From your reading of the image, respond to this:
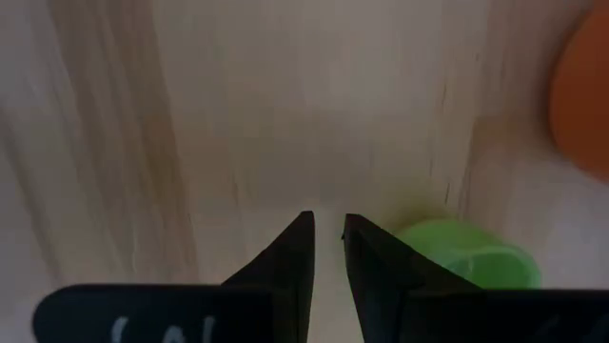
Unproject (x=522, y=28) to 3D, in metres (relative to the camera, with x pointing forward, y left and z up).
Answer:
(0.108, -0.077, 0.052)

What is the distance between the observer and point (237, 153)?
0.347 feet

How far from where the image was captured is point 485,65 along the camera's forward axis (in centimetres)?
11.0

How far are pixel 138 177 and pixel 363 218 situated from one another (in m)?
0.076

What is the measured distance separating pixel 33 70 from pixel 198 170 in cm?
5.4

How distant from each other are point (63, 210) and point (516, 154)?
0.169m

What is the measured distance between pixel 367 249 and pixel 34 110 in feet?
0.347

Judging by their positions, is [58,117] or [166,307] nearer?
[166,307]

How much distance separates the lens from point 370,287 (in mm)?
78

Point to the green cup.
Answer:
(469, 259)

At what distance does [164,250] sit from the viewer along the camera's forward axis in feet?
0.369

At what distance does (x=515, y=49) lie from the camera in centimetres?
11.0

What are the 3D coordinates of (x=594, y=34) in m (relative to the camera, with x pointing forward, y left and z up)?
(0.099, -0.093, 0.045)

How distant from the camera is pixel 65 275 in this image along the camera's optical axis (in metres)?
0.110

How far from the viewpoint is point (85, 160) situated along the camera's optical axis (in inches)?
3.88

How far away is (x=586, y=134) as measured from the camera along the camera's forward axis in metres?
0.103

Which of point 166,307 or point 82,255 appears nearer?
point 166,307

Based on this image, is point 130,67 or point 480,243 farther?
point 480,243
